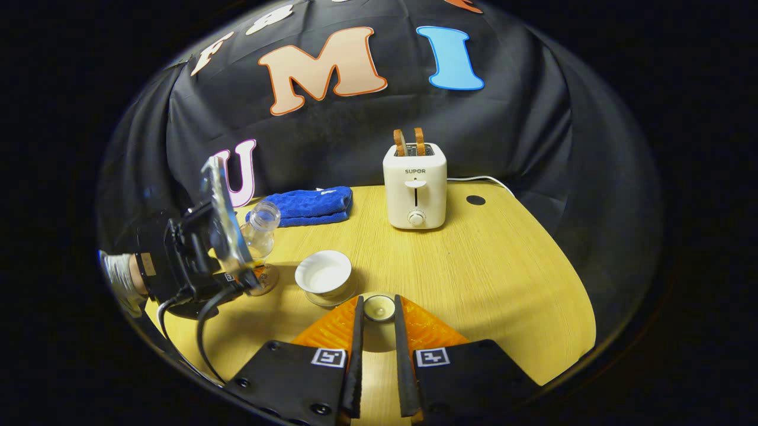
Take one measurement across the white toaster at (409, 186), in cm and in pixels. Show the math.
Actual span ≈ 11.3 cm
Endpoints: (386, 187), (446, 185)
Span in pixels = √((446 − 386)² + (187 − 185)²) = 60 px
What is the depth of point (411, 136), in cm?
50.5
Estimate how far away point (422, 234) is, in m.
0.385
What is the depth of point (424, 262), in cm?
31.5
